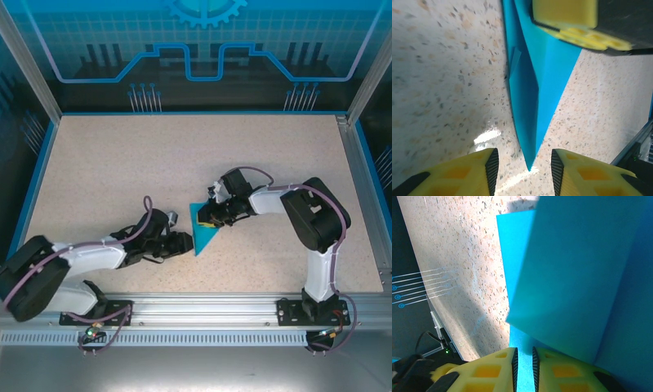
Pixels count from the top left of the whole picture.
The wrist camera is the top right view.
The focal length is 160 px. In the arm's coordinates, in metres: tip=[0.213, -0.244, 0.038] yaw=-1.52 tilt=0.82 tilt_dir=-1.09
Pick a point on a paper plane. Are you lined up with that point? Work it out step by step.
Paper plane: at (534, 82)
Going straight down, the gripper lands at: (498, 141)
Gap right in the picture ≈ 0.031 m
Gap up in the picture ≈ 0.041 m
Picture right, in the arm's axes = (cos(yaw), sin(yaw)) = (cos(-1.52), sin(-1.52)) = (0.051, -0.999)
Picture up, in the arm's axes = (-sin(yaw), cos(yaw)) = (0.999, 0.051)
Move = gap right × picture right + gap up × picture up = 0.031 × (0.051, -0.999) + 0.041 × (0.999, 0.051) = (0.043, -0.029) m
Goal = tip + move = (0.213, -0.244) + (0.043, -0.029) = (0.256, -0.273) m
Length of the move = √(0.043² + (-0.029)²) = 0.052 m
Lined up (within 0.02 m)? 0.052 ≥ 0.02, so no
